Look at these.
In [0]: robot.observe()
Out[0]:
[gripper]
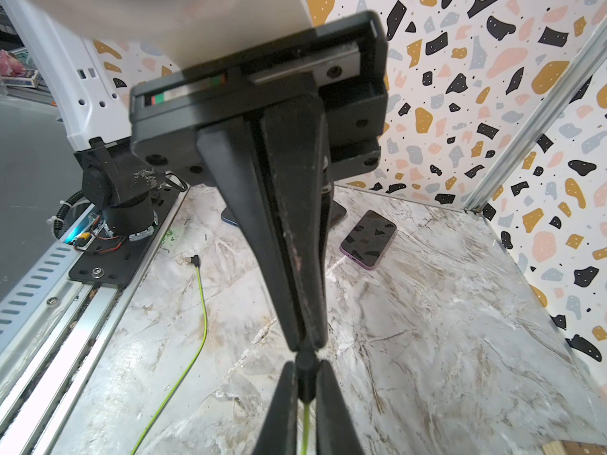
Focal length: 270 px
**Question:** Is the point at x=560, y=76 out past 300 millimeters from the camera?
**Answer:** Yes.

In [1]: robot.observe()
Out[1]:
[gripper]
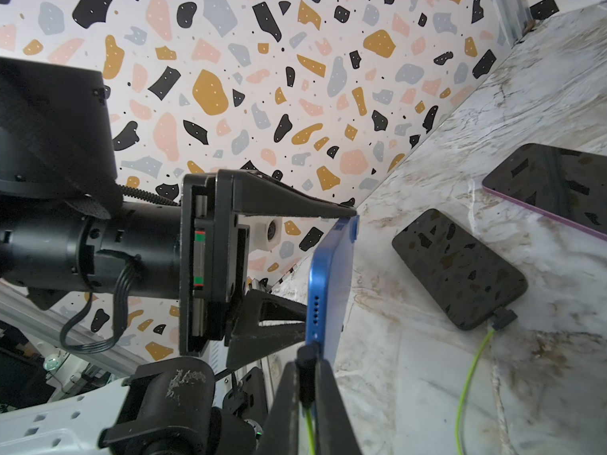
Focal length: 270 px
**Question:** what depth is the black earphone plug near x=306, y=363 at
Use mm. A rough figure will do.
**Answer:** 89

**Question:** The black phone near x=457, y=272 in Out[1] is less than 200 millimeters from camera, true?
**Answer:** No.

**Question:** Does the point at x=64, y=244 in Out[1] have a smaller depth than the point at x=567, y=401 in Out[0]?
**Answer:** Yes.

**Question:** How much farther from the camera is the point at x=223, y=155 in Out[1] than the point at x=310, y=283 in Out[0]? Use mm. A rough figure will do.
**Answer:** 406

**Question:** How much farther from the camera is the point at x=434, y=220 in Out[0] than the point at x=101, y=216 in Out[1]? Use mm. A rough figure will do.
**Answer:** 484

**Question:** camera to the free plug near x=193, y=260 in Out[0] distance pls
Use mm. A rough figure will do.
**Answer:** 409

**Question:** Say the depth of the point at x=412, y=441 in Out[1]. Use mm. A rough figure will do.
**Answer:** 215

